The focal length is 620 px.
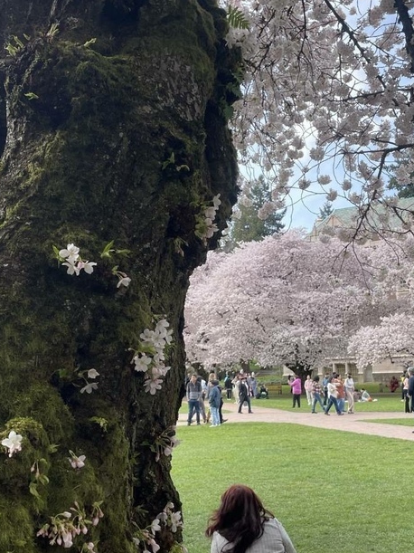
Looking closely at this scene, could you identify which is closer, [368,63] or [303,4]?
[303,4]

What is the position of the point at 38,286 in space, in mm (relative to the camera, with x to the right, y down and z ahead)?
(-546, 34, 2057)

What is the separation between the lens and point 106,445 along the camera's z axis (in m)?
1.95

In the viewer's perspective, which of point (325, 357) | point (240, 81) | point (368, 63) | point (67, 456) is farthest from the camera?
point (325, 357)

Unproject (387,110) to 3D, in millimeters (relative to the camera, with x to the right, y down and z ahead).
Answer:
(1694, -1550, 5829)

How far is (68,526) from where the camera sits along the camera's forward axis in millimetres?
1681

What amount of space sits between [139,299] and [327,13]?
15.1ft

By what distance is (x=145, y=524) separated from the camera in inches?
86.6

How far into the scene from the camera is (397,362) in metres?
33.5

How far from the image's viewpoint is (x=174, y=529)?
7.58ft

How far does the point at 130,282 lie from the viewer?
211cm

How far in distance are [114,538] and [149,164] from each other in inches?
49.4

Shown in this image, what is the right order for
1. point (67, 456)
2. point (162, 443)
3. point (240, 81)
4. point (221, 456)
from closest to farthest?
point (67, 456) < point (162, 443) < point (240, 81) < point (221, 456)

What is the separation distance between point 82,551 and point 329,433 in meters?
14.1

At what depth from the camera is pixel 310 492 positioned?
828 centimetres

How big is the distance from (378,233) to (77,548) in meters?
5.21

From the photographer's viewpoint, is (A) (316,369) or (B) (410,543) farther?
(A) (316,369)

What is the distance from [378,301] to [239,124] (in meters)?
22.7

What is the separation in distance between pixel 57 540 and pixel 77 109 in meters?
1.42

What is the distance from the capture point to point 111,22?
254cm

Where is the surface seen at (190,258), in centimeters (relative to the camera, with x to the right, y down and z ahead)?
(-6, -7, 244)

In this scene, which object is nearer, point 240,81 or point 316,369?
point 240,81

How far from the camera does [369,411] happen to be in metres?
21.8
